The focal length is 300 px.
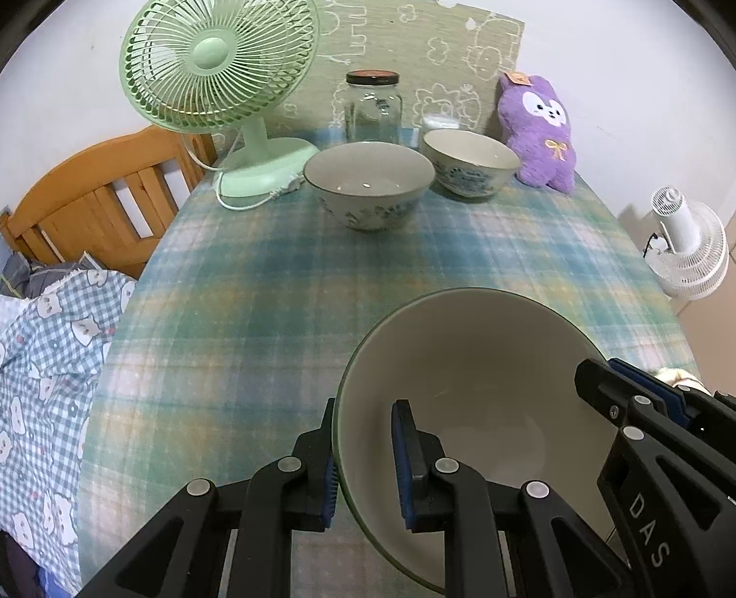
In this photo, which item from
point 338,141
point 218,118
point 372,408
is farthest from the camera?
point 338,141

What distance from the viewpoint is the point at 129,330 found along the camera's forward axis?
0.774 feet

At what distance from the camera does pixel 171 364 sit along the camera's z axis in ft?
0.708

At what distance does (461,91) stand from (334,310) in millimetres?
463

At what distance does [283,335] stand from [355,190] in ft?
0.586

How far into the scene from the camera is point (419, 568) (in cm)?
5.9

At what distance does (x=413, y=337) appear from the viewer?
0.411 feet

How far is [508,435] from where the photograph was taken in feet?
0.418

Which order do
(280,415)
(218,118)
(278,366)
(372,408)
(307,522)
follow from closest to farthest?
(307,522) < (372,408) < (280,415) < (278,366) < (218,118)

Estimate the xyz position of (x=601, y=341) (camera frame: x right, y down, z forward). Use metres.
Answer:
(0.233, 0.035, 0.231)

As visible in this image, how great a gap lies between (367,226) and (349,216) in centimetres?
2.2

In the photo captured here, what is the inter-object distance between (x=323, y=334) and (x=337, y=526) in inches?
5.68

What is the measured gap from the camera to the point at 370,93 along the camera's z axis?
32.7 centimetres

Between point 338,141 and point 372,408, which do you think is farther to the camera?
point 338,141

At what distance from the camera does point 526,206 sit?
366 millimetres

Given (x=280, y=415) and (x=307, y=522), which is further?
(x=280, y=415)

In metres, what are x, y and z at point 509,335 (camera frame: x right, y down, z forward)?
(0.067, 0.016, 0.131)

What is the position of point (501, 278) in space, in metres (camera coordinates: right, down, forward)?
(0.132, -0.023, 0.277)

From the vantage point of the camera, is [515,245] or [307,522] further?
[515,245]

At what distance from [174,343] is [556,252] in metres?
0.419

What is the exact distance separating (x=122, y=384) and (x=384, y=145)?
0.365 metres

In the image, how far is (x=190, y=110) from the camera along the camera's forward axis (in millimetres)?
228

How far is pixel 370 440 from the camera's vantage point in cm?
10.0
